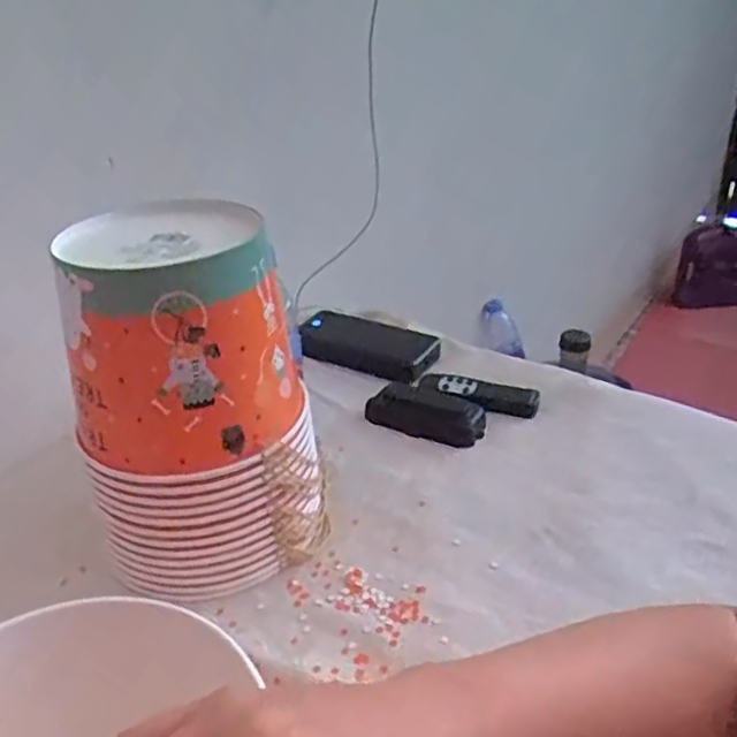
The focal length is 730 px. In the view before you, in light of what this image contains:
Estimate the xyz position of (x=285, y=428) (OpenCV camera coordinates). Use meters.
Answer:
(-0.055, 0.040, 0.486)

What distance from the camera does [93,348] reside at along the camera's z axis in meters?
0.433

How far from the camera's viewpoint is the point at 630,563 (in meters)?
0.513

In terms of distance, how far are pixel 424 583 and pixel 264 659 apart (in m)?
0.119

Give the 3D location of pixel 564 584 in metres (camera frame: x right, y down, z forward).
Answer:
(0.133, 0.146, 0.495)

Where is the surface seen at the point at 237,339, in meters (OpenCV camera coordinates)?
(-0.079, -0.018, 0.445)

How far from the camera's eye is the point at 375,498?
0.588 meters

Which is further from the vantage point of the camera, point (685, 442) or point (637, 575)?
point (685, 442)

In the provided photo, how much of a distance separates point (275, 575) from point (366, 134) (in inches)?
22.01

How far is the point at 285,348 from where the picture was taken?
1.588 feet

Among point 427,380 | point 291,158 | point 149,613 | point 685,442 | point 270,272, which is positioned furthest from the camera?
point 291,158

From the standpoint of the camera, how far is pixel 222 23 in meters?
0.891

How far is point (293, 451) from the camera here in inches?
19.37

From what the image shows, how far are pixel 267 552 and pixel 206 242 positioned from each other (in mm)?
216

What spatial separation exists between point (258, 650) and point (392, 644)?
0.084 metres

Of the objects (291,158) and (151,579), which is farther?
(291,158)

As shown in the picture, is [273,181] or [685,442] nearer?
[685,442]

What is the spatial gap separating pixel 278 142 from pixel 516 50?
53.4 centimetres

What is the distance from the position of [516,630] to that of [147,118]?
0.931 metres

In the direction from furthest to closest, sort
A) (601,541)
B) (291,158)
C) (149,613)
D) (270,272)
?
1. (291,158)
2. (601,541)
3. (270,272)
4. (149,613)

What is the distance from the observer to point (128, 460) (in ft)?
1.518

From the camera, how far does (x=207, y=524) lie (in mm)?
489

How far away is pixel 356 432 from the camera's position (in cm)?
67.5
